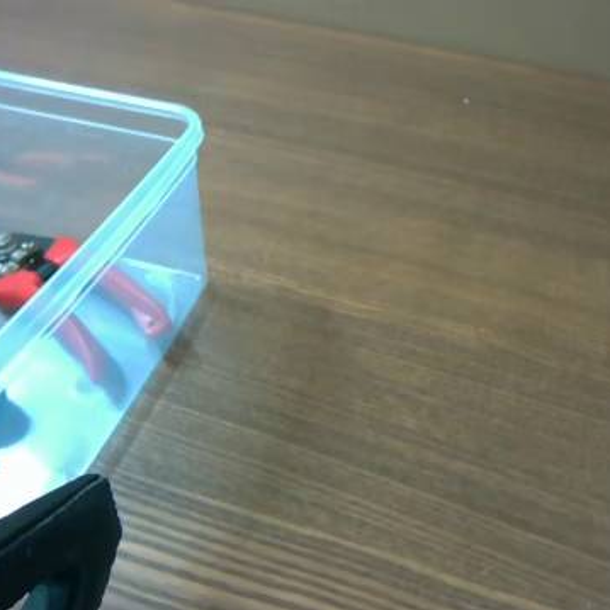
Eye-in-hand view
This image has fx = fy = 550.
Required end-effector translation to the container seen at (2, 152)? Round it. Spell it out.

left: twenty centimetres / up: two centimetres / forward: twenty-two centimetres

